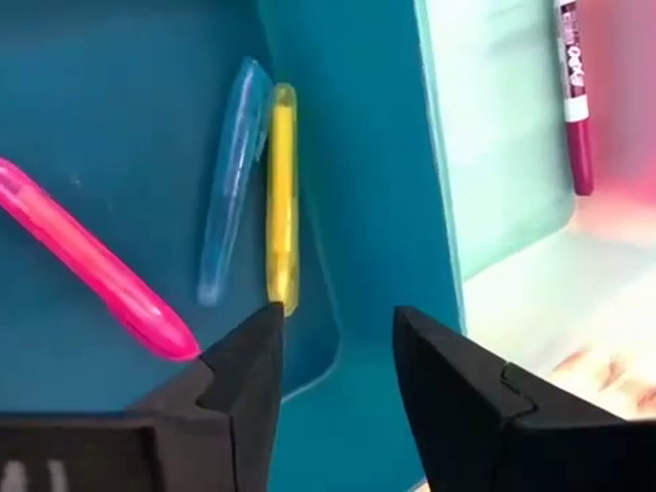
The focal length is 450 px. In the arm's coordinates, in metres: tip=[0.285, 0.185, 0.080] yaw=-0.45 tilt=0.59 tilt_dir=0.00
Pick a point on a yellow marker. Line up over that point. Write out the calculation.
Yellow marker: at (283, 274)
Spot straight below the gripper: (235, 282)
Offset right in the picture ≈ 0.016 m
Offset up in the picture ≈ 0.003 m
Picture right, in the arm's axes = (cos(yaw), sin(yaw)) = (cos(-0.45), sin(-0.45)) = (0.900, -0.435)
Picture up, in the arm's axes = (-sin(yaw), cos(yaw)) = (0.435, 0.900)
Move = offset right · picture right + offset up · picture up = 0.016 · (0.900, -0.435) + 0.003 · (0.435, 0.900) = (0.016, -0.004) m
Target = tip + move = (0.285, 0.185) + (0.016, -0.004) = (0.301, 0.181) m
Distance to move = √(0.016² + (-0.004)²) = 0.016 m
Lined up already (within 0.02 m)? 0.016 < 0.02, so yes
